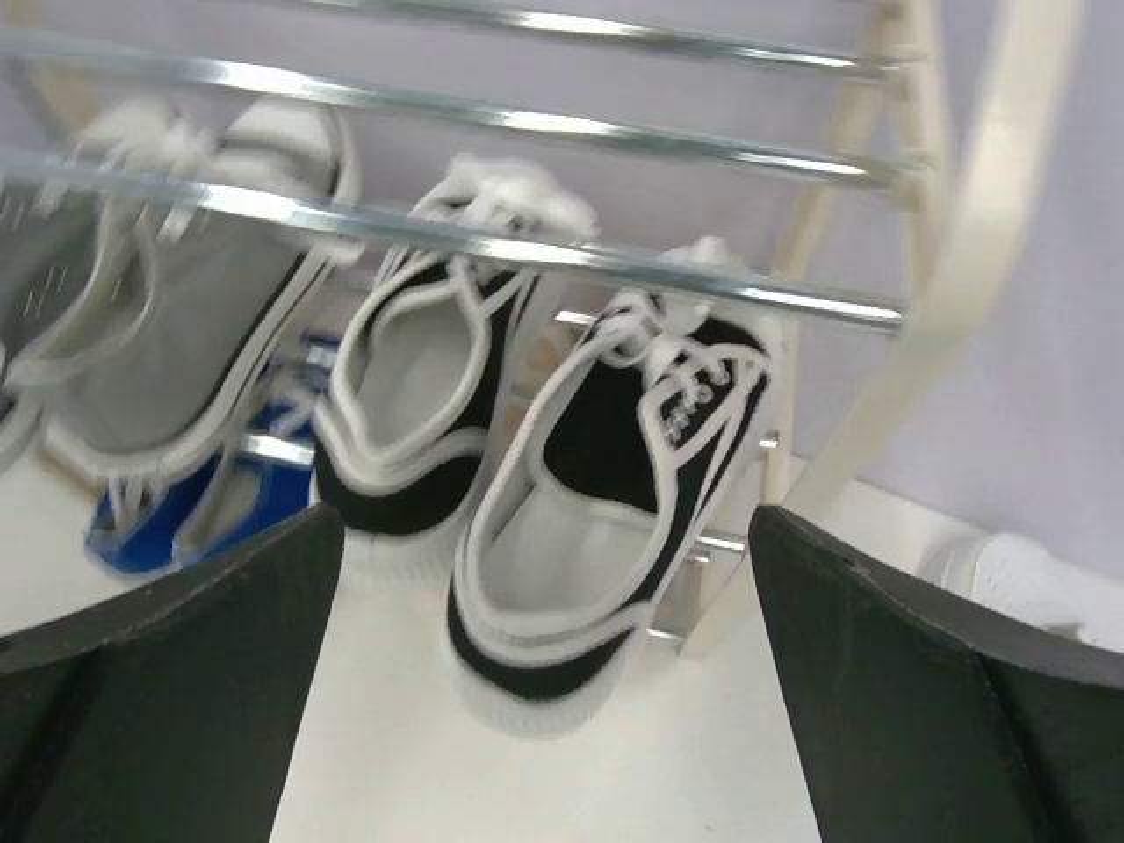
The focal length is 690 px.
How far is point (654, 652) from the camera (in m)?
0.474
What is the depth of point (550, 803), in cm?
42.4
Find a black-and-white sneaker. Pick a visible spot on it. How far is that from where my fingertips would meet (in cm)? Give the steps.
Where the fingertips would meet: at (544, 520), depth ≈ 14.9 cm
Black-and-white sneaker: at (629, 446), depth ≈ 27.6 cm
Ahead = object depth - fingertip depth = 27.6 - 14.9 = 12.7 cm
Right of the fingertips ≈ 3.1 cm
Down from the fingertips ≈ -1.2 cm
Total distance = √(ahead² + right² + down²) = √(12.7² + 3.1² + (-1.2)²) = 13.1 cm
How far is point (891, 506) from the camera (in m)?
0.537
